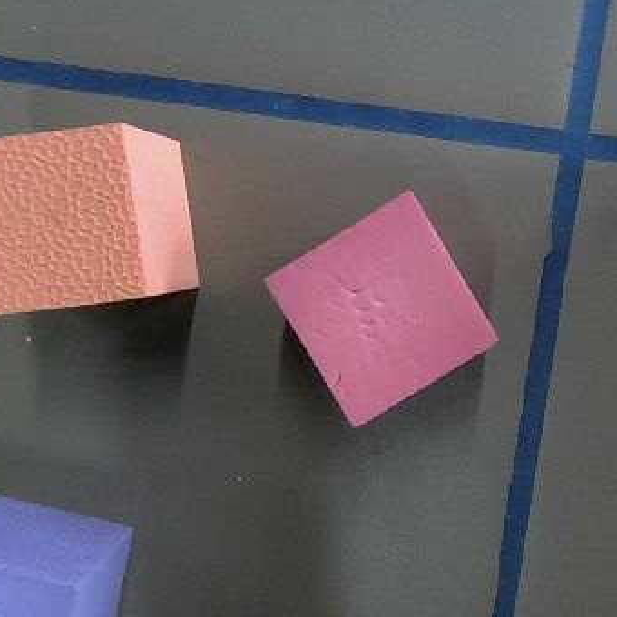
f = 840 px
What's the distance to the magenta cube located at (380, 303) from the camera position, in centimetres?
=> 29.0
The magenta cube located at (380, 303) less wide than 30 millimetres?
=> No
